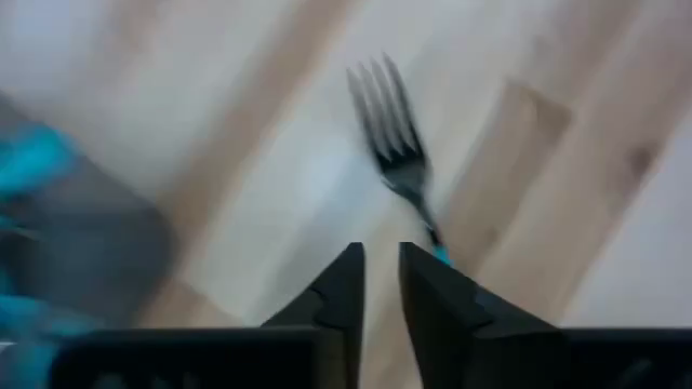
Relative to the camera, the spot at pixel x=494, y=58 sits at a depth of 19.3 cm.
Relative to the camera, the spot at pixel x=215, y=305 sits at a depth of 19.6 cm.
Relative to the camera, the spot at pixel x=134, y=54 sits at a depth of 21.7 cm.
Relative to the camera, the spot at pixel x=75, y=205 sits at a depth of 21.0 cm.
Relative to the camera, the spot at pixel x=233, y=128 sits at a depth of 20.5 cm.
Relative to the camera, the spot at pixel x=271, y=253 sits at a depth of 19.5 cm.
